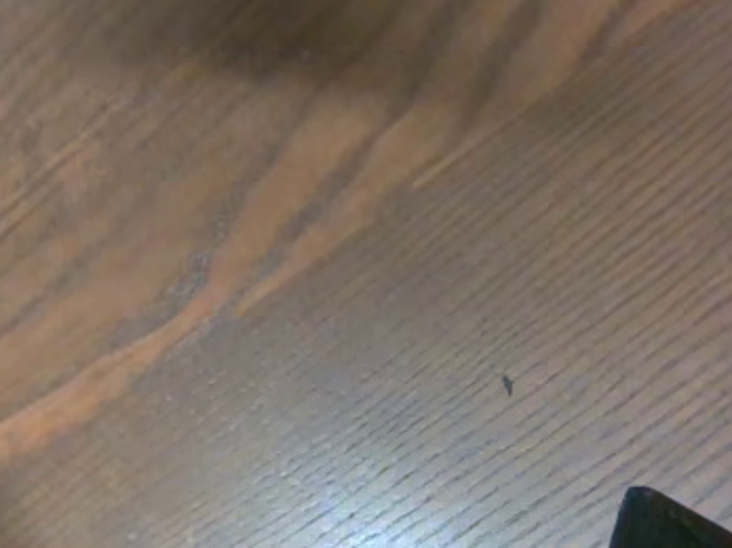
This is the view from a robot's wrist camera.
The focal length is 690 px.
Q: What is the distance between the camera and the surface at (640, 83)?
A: 23.3 cm
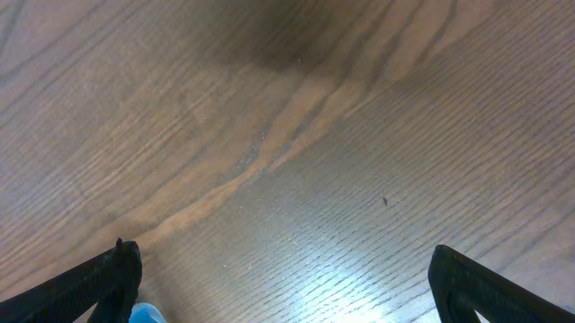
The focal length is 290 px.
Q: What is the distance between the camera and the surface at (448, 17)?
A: 21.5 cm
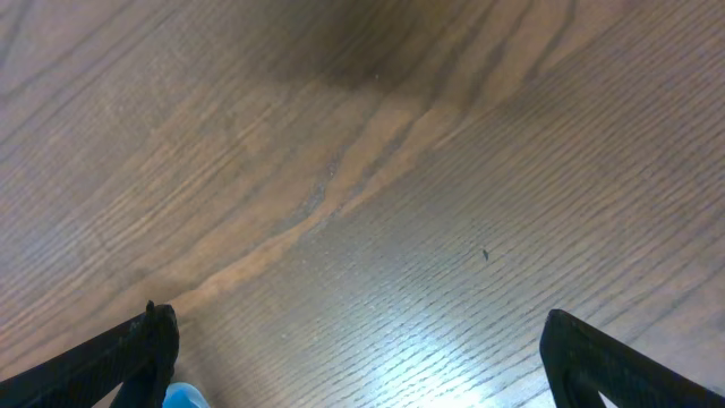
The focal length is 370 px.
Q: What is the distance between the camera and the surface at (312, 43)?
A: 24.5 cm
